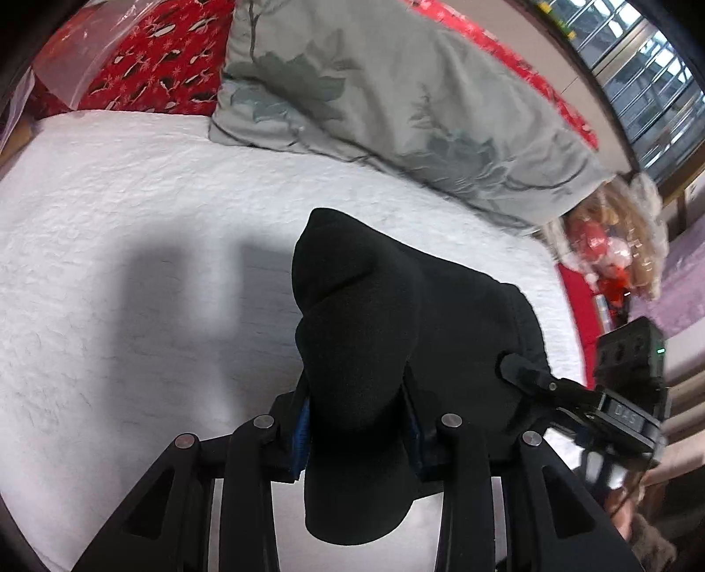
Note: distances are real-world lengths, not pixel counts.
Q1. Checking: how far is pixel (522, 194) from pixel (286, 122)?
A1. 403 millimeters

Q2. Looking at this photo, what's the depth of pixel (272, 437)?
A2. 68 millimeters

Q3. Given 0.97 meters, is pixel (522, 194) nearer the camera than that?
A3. yes

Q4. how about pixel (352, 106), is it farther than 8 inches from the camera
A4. yes

